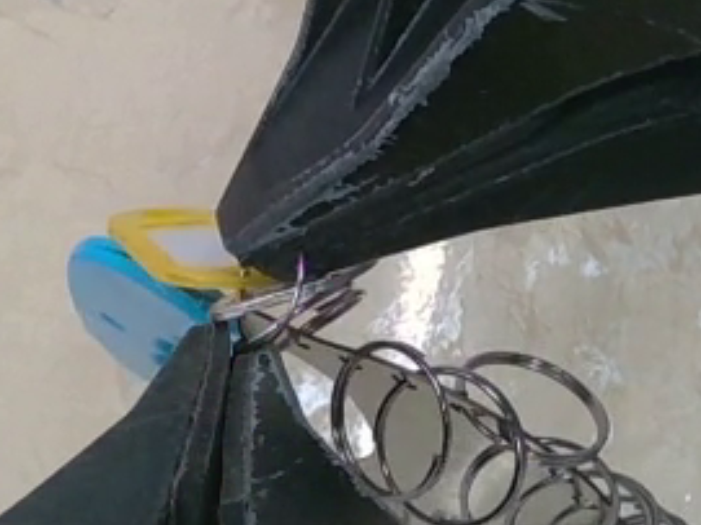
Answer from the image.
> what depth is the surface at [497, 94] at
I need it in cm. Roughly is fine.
9 cm
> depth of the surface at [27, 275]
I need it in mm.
517 mm
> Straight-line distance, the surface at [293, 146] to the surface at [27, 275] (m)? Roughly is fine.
0.42 m
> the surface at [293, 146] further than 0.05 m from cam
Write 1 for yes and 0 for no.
1
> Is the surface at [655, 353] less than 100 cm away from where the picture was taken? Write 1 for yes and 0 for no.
1
